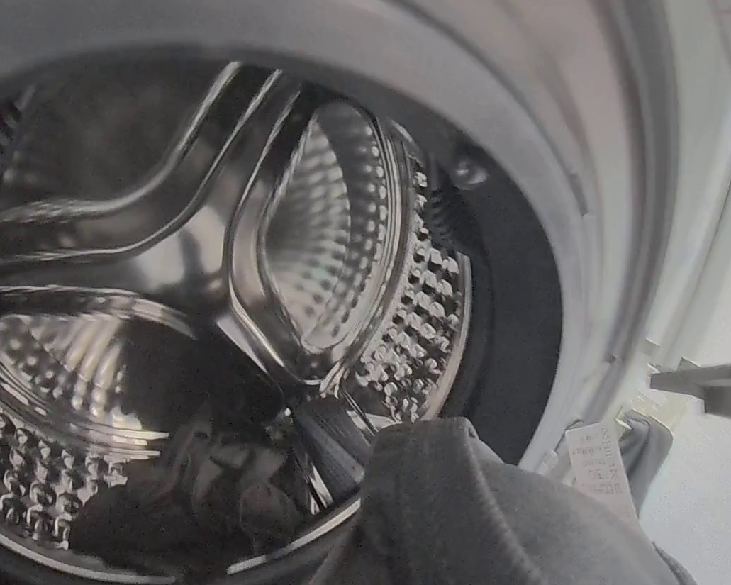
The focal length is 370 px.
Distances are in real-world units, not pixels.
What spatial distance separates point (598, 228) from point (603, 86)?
5.5 cm

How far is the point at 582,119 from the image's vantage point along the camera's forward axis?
10.0cm

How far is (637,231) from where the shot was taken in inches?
5.70

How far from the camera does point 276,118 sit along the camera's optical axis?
324mm

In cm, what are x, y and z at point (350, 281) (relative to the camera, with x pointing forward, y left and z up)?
(47.0, 1.9, 1.4)

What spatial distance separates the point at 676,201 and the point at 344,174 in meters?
0.334

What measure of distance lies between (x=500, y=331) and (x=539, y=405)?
0.144 feet

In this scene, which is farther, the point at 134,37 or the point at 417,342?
the point at 417,342

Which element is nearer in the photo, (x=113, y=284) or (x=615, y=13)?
(x=615, y=13)

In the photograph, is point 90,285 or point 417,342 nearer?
point 90,285

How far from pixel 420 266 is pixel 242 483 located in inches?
11.61

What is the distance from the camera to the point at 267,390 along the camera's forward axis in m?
0.441

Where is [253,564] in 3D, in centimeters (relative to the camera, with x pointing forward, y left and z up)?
(22.3, 8.4, -19.2)

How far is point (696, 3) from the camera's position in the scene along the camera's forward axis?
0.090 metres

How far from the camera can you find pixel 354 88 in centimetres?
6.7

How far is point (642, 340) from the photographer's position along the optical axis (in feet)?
0.661

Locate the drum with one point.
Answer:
(152,345)

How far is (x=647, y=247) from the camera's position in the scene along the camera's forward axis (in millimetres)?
155
